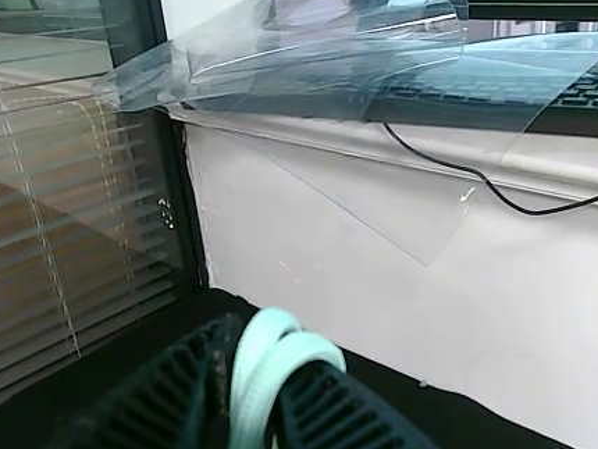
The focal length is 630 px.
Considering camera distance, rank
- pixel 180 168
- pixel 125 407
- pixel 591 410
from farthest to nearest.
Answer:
1. pixel 180 168
2. pixel 591 410
3. pixel 125 407

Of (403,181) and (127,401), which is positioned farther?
(403,181)

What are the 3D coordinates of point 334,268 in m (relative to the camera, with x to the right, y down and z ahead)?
(0.037, 0.047, 0.662)

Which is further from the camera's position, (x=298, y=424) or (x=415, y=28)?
(x=415, y=28)

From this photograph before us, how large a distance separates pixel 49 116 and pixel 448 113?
1.340 feet

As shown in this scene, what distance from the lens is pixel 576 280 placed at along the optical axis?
19.68 inches

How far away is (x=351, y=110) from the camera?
1.884 feet

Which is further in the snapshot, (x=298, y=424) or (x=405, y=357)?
(x=405, y=357)

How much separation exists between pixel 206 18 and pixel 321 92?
19.9 centimetres

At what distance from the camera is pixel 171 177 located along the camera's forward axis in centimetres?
76.4

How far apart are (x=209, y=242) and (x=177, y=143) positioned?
12.8cm

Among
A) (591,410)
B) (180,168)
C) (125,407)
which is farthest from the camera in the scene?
(180,168)

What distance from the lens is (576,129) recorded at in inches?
18.82

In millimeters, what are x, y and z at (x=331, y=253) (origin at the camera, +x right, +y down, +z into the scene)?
(34, 30, 654)

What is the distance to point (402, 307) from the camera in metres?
0.622

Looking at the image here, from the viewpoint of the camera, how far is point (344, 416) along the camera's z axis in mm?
103

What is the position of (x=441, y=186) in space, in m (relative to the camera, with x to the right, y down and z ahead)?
(0.121, -0.032, 0.540)

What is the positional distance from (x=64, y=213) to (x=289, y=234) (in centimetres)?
25.6

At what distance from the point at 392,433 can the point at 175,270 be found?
2.442ft

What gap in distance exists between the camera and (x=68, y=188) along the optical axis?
696 mm

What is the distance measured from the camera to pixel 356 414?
10.3 cm

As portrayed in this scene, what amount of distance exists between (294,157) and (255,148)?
52 millimetres

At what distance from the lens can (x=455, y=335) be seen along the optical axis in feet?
1.954
